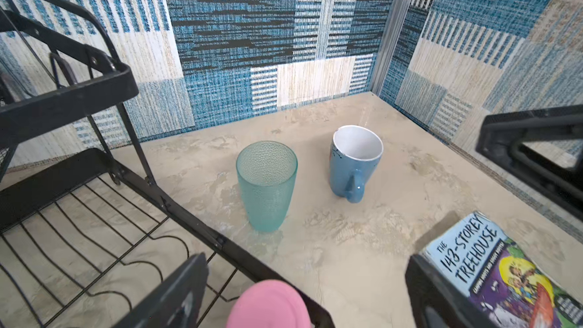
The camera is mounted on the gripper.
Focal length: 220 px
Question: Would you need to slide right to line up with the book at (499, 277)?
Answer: Yep.

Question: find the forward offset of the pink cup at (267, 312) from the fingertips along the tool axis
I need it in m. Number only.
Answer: 0.026

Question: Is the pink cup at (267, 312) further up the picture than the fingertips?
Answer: Nope.

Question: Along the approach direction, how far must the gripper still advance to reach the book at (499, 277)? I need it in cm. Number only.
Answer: 12.5

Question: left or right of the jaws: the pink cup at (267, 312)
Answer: left

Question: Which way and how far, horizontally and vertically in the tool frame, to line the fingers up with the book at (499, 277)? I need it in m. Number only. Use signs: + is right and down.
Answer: (0.258, 0.200)

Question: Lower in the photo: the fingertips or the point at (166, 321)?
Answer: The point at (166, 321).

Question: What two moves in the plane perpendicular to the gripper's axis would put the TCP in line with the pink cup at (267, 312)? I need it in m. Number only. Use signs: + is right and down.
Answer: (-0.028, 0.084)

